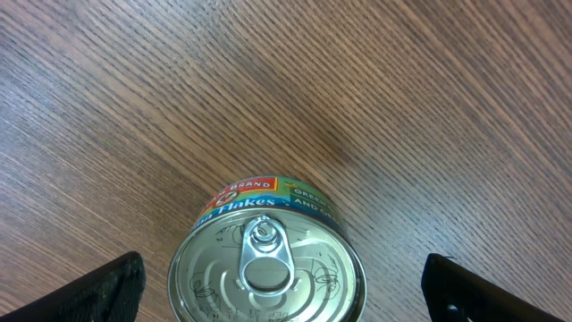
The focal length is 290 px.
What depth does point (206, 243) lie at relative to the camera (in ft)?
0.346

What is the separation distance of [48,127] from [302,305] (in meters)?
0.130

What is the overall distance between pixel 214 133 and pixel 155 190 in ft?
0.130

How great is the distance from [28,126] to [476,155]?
19.6 centimetres

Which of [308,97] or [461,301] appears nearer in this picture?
[461,301]

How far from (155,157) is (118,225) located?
42 millimetres

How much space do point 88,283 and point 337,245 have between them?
0.244 feet

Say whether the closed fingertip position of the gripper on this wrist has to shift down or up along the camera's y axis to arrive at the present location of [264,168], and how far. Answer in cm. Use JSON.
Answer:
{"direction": "up", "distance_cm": 3.1}

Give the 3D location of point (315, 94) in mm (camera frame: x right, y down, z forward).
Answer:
(13, -27, 119)

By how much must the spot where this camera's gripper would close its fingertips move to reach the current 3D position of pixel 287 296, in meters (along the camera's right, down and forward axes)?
(0.002, 0.018, 0.017)

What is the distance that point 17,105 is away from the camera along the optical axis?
121mm

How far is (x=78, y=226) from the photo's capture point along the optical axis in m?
0.140

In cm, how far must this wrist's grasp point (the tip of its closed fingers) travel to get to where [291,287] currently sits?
2.1

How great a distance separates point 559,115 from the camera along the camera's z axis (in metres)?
0.121

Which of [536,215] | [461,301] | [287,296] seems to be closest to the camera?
[461,301]

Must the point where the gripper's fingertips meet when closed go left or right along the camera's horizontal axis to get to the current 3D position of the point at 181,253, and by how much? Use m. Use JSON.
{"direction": "left", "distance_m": 0.037}

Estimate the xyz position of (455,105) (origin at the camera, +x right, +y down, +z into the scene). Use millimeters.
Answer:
(72, -23, 120)

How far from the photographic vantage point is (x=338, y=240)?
0.334 feet

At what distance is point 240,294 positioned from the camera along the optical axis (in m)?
0.113

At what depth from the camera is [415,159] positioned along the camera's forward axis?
127mm

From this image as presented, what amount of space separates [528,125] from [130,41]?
16.8cm

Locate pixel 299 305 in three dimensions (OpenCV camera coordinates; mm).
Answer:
(7, 57, 113)

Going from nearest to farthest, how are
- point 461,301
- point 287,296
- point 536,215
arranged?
point 461,301 → point 287,296 → point 536,215

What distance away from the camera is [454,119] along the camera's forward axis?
12.2 cm

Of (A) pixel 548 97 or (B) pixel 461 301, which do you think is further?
(A) pixel 548 97

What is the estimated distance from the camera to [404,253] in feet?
0.469

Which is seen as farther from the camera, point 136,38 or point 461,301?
point 136,38
